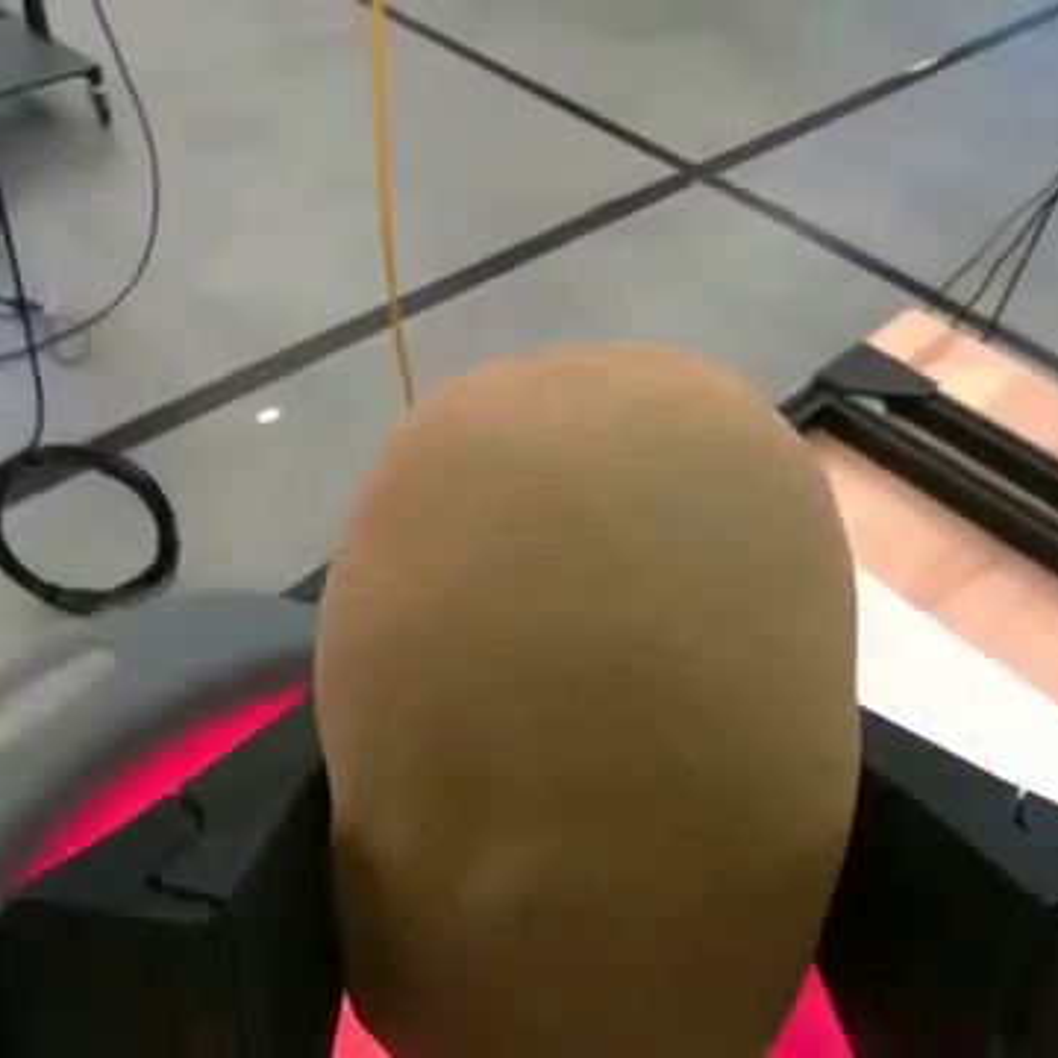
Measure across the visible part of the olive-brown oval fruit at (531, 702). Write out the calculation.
Actual size ~ 4.4 cm
Edges: (315, 702), (853, 702)
Size in the image = 853 - 315 = 538 px
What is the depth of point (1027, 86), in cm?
320.5
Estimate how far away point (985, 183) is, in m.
2.70
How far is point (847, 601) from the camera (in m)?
0.08
